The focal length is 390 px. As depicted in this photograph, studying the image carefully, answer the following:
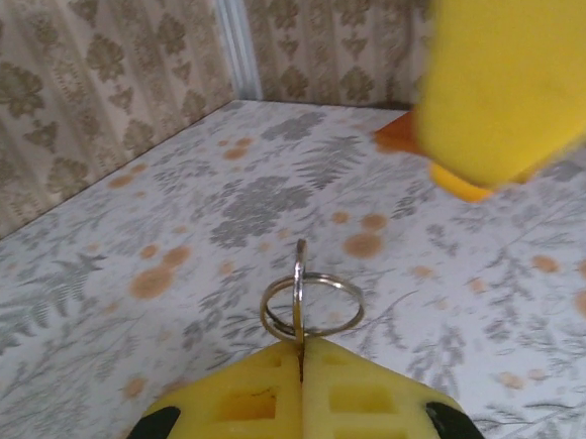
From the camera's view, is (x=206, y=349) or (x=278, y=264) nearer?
(x=206, y=349)

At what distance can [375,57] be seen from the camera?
693mm

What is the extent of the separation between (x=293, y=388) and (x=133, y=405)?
0.915 feet

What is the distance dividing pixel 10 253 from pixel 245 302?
337mm

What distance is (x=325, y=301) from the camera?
0.35m

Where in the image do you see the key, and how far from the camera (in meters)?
(299,323), 0.089 meters

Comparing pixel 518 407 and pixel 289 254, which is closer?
pixel 518 407

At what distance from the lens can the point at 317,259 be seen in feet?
1.30

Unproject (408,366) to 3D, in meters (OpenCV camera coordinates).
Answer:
(0.084, 0.108, 0.286)

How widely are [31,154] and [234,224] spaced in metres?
0.32

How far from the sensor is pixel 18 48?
0.51 meters

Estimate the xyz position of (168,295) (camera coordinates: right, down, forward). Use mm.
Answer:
(-122, 74, 387)

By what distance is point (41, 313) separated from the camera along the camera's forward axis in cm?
39.3

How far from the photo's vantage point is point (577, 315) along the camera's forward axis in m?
0.30

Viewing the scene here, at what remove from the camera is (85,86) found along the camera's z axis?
23.26 inches

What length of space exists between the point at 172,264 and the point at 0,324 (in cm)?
17.4

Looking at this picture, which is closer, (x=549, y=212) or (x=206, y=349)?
(x=206, y=349)

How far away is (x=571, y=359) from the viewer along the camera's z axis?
270 mm
